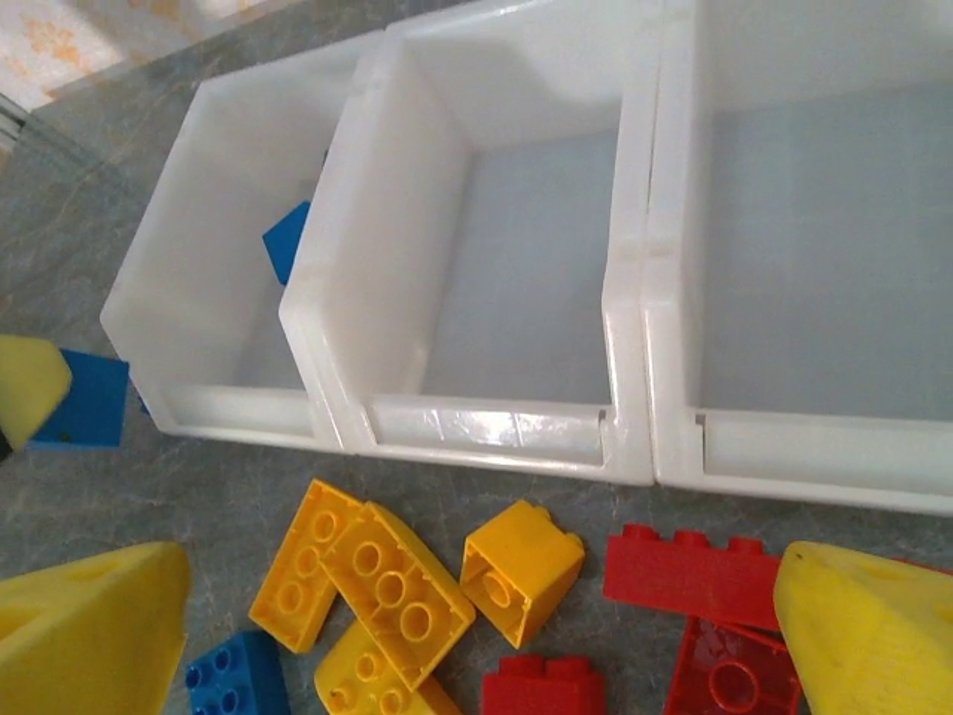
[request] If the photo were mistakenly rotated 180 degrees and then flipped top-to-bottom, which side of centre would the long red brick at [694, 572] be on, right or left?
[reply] left
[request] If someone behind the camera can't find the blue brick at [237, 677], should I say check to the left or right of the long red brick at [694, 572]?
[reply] left
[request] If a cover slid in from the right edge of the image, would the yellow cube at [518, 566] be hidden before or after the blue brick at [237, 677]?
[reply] before
